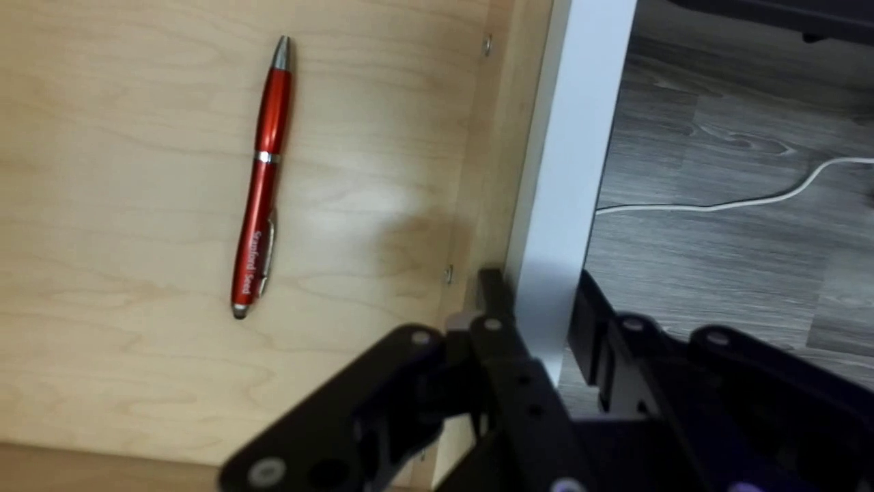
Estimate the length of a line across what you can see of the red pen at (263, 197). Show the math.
True size ≈ 13.5 cm
Edge pixels: (244, 317), (289, 39)
Apparent size = √((289 − 244)² + (317 − 39)²) = 282 px
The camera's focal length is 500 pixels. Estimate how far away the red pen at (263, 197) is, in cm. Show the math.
Distance = focal length × true size / apparent size = 500 × 13.5 / 282 = 23.9 cm
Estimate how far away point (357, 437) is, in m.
0.092
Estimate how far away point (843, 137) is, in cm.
100.4
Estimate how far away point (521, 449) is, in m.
0.077
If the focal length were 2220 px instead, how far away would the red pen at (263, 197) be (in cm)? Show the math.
Distance = focal length × true size / apparent size = 2220 × 13.5 / 282 = 106.3 cm
